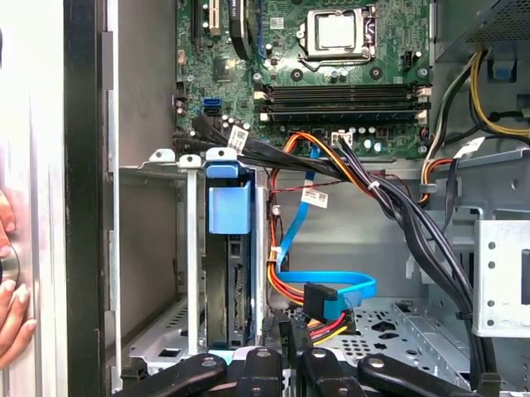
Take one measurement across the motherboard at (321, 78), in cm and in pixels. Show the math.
Physical size ~ 24.4 cm
Endpoints: (176, 78), (430, 78)
Apparent size = 430 - 176 = 254 px
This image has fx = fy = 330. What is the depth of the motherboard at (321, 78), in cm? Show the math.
Distance = focal length * physical size / apparent size = 330 * 24.4 / 254 = 31.7 cm
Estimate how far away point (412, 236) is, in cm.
22.0
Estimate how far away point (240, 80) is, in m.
0.321
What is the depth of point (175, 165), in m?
0.203
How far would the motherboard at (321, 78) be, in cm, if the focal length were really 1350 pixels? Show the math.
Distance = focal length * physical size / apparent size = 1350 * 24.4 / 254 = 129.7 cm
